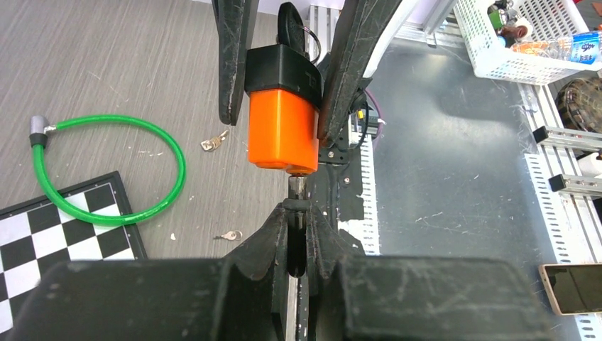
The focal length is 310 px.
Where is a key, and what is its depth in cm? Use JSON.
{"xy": [209, 145], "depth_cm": 52.9}
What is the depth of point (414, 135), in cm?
61.1
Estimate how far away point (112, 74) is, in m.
0.556
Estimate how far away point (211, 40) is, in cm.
63.1
